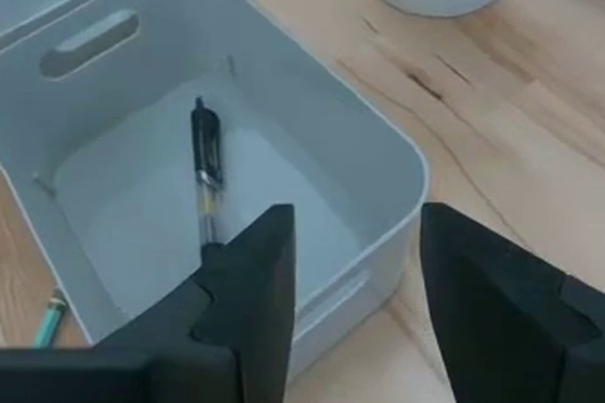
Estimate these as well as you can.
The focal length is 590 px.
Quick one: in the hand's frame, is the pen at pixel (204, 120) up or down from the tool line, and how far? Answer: down by 58mm
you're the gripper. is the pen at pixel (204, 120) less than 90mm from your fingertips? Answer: no
